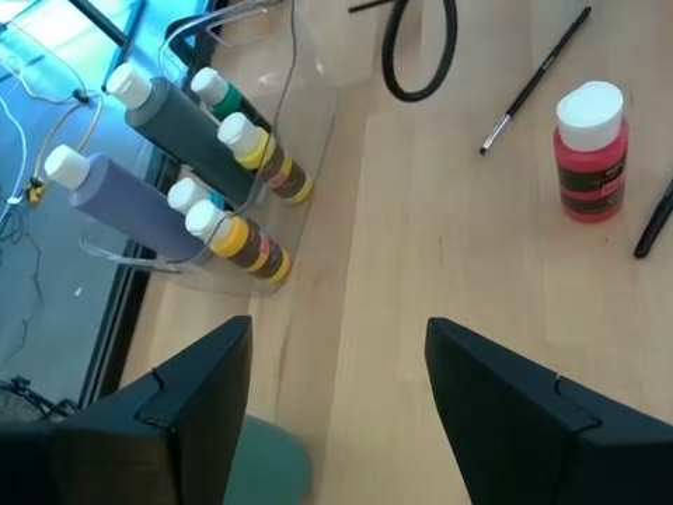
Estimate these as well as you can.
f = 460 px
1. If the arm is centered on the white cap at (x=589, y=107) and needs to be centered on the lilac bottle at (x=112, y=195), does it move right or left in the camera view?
Left.
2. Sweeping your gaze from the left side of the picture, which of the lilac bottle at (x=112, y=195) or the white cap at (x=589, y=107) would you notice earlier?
The lilac bottle.
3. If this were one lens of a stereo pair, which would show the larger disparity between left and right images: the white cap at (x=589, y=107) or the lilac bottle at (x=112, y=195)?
The white cap.
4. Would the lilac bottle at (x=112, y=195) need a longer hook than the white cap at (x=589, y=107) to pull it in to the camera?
Yes.
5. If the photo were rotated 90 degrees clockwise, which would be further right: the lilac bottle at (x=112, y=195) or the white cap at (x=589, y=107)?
The white cap.
